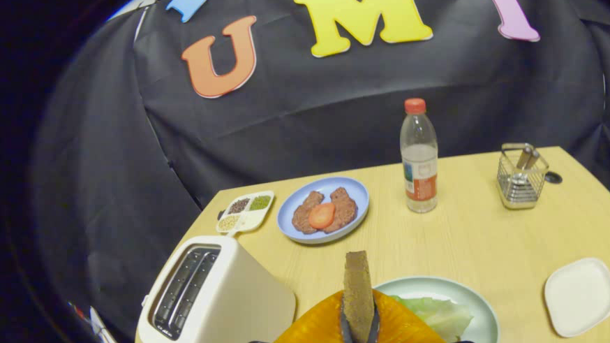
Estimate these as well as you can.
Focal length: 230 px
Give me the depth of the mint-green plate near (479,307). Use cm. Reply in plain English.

Around 15.3 centimetres.

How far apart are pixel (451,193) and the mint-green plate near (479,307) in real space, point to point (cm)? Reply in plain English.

Close to 30.0 centimetres.

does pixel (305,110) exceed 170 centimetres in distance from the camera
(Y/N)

N

